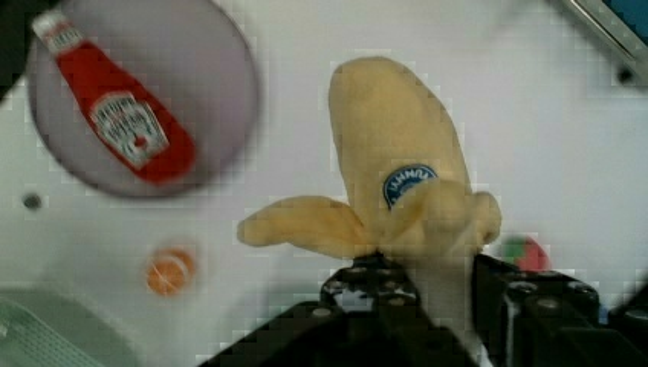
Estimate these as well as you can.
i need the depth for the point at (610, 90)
522 mm from the camera.
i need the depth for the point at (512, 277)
133 mm from the camera.
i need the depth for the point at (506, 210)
526 mm from the camera.
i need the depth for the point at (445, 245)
142 mm from the camera.
